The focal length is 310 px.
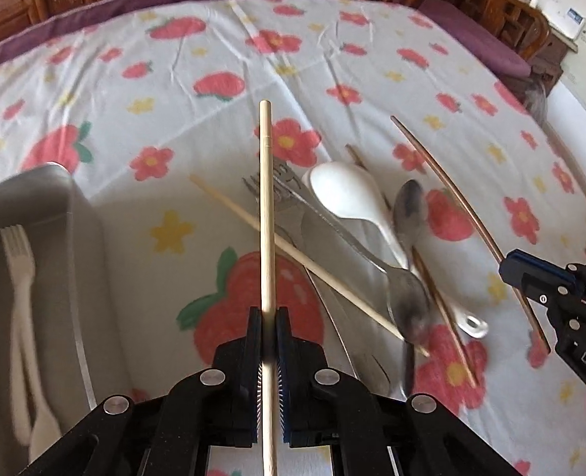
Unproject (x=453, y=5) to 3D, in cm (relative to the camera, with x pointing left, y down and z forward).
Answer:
(-77.8, -107.4, 99.7)

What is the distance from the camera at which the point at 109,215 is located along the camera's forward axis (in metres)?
0.194

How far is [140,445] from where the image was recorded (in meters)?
0.059

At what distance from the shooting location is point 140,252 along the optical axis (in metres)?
0.185

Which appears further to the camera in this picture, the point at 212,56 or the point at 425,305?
the point at 212,56

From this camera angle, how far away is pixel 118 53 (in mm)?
291

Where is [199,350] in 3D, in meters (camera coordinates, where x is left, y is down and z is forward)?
(0.053, 0.065, 0.164)

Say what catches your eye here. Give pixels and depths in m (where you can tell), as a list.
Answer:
- grey tray [88, 219]: 0.158 m
- pale bamboo chopstick [265, 199]
- white plastic fork [19, 259]: 0.154 m
- white ladle spoon [345, 194]: 0.203 m

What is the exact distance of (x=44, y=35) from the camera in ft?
1.712

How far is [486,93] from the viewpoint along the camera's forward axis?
1.185 feet

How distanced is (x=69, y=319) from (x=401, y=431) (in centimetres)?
19.2

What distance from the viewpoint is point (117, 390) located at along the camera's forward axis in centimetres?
12.5

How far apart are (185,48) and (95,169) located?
0.196 metres

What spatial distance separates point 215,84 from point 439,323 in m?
0.284

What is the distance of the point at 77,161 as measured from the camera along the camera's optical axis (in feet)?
0.694

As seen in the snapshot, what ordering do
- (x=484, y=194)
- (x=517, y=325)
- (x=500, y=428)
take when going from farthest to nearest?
(x=484, y=194), (x=517, y=325), (x=500, y=428)

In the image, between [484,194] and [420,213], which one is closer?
[420,213]

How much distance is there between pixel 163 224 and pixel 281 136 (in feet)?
0.392
